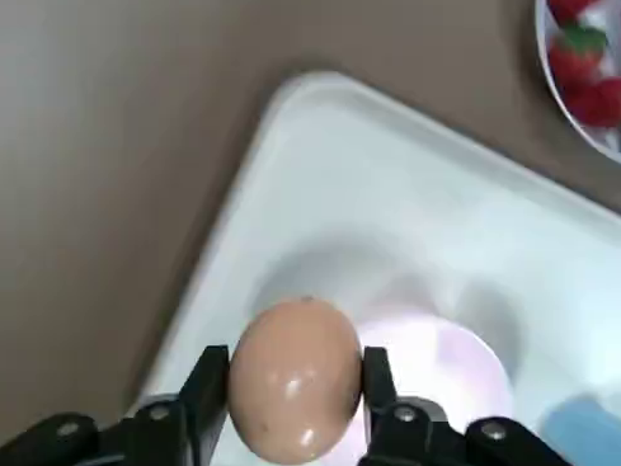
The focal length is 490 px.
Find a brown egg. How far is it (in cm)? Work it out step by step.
Location: (293, 380)
Opposite edges: (294, 301), (294, 464)
Size in pixels = 464 - 301 = 163 px
Real size ≈ 4.6 cm
Distance from the camera = focal length * real size / size in pixels = 490 * 4.6 / 163 = 13.8 cm
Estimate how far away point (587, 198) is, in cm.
30.9
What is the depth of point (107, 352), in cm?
30.3
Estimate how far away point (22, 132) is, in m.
0.270
